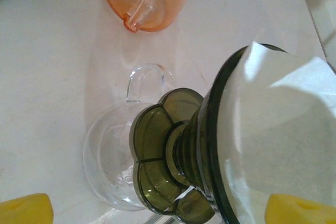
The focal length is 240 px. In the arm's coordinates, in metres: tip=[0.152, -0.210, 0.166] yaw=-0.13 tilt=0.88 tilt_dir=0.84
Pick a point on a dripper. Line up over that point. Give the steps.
Dripper: pixel (161, 154)
Where the gripper would land: (65, 189)
Gap right in the image ~ 0.037 m
Gap up in the image ~ 0.025 m
Image right, in the arm's axes = (cos(yaw), sin(yaw)) = (cos(-0.13), sin(-0.13)) = (0.992, -0.130)
Image up, in the arm's axes = (-sin(yaw), cos(yaw)) = (0.130, 0.992)
Move = gap right * image right + gap up * image up = 0.037 * (0.992, -0.130) + 0.025 * (0.130, 0.992) = (0.040, 0.020) m
New position = tip + move = (0.152, -0.210) + (0.040, 0.020) = (0.192, -0.190) m
Length of the move = sqrt(0.040**2 + 0.020**2) = 0.045 m
Lined up already (within 0.02 m)? 0.045 >= 0.02, so no
